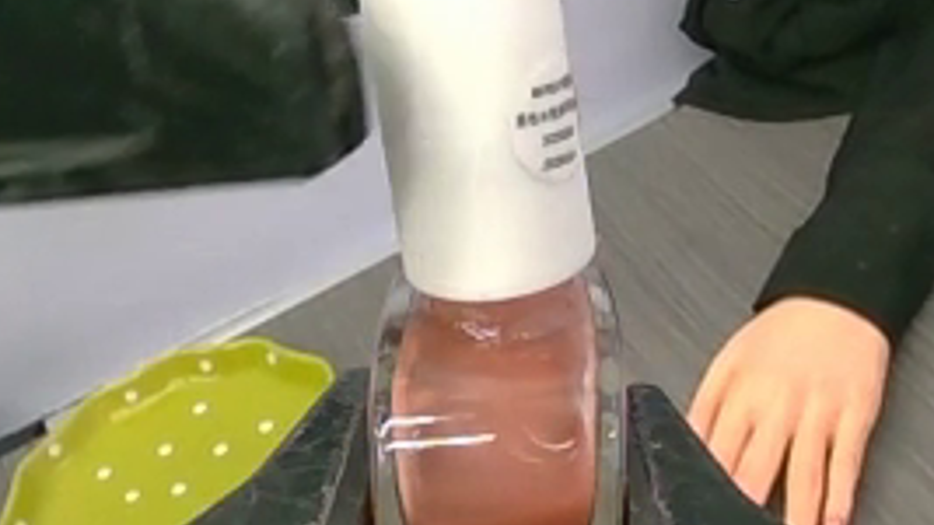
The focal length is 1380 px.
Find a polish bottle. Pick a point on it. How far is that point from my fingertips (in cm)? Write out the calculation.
Where the fingertips would meet: pixel (511, 416), depth ≈ 14.9 cm
Polish bottle: pixel (498, 390), depth ≈ 10.7 cm
Ahead = object depth - fingertip depth = 10.7 - 14.9 = -4.2 cm
Right of the fingertips ≈ 0.0 cm
Down from the fingertips ≈ -0.7 cm
Distance = √(ahead² + right² + down²) = √((-4.2)² + 0.0² + (-0.7)²) = 4.3 cm
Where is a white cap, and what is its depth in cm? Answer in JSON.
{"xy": [467, 57], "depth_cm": 10.1}
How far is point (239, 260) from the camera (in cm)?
86.8
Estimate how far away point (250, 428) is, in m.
0.731
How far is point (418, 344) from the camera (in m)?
0.110
